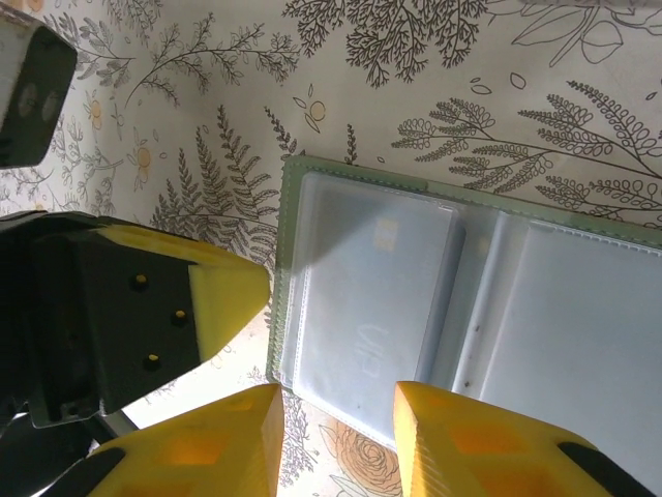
the spot at (439, 324) observed depth = 13.2 centimeters
the spot at (40, 415) behind the spot at (400, 424) (depth) = 4.3 centimeters
the spot at (428, 237) depth value = 13.3 centimeters
est. distance the spot at (142, 386) to the spot at (400, 424) = 9.2 centimeters
